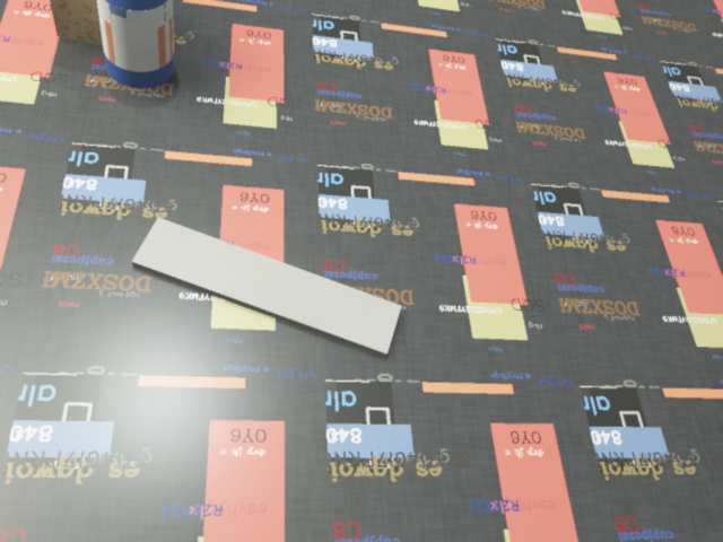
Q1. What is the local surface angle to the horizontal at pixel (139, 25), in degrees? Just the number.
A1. 90

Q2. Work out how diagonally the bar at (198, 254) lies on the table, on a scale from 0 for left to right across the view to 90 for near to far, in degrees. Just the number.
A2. 16

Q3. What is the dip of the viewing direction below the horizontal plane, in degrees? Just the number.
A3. 56

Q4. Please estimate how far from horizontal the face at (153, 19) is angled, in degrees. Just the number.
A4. 90

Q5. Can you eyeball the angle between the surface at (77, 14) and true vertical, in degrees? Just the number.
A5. 0

